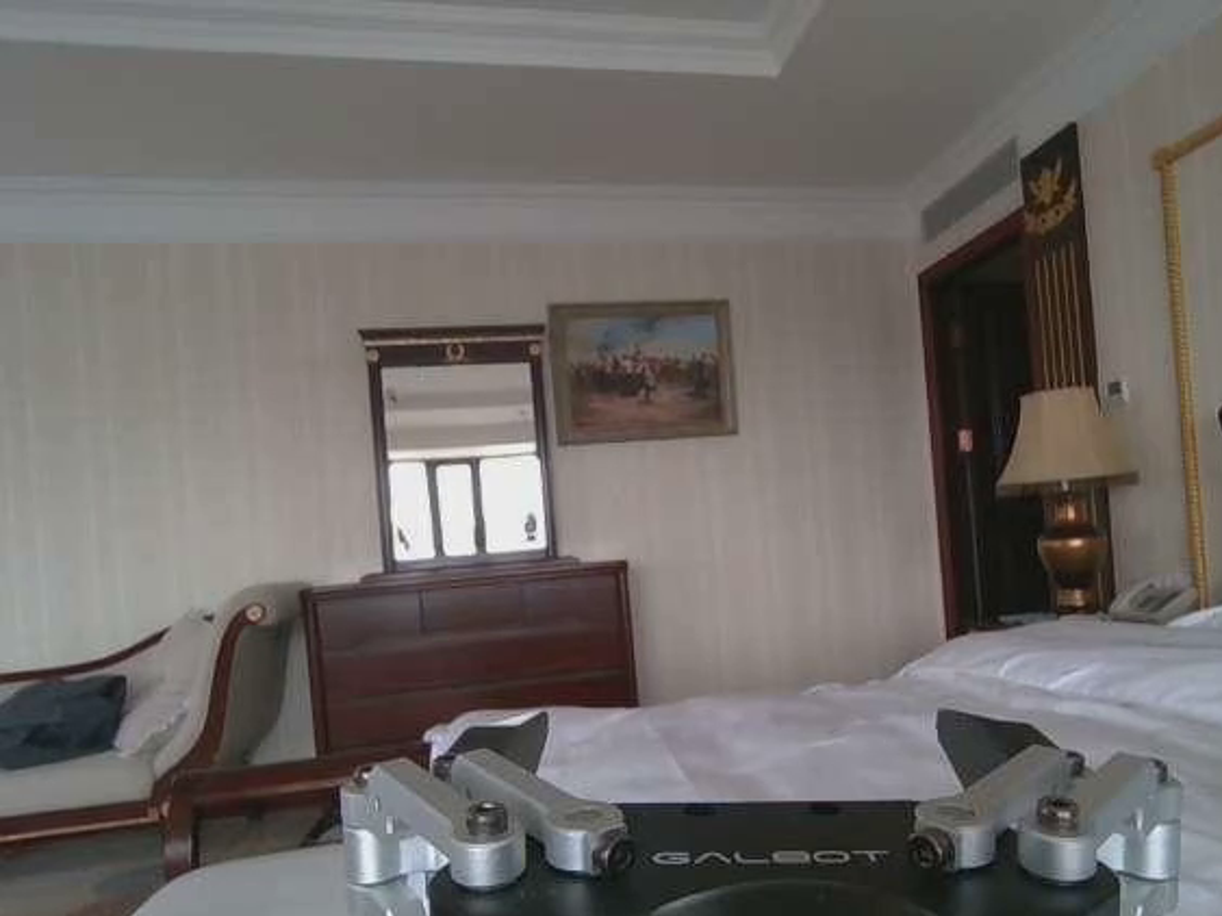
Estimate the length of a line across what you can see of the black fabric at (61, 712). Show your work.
Physical size ≈ 26.0 cm
Opposite edges: (57, 680), (67, 758)
Apparent size = √((67 - 57)² + (758 - 680)²) = 79 px
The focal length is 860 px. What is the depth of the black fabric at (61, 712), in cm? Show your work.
Depth = focal length × physical size / apparent size = 860 × 26.0 / 79 = 283.0 cm
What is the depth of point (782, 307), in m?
3.935
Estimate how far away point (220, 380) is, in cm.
337.4
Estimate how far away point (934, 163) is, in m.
3.769
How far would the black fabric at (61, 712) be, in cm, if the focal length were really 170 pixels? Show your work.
Depth = focal length × physical size / apparent size = 170 × 26.0 / 79 = 55.9 cm
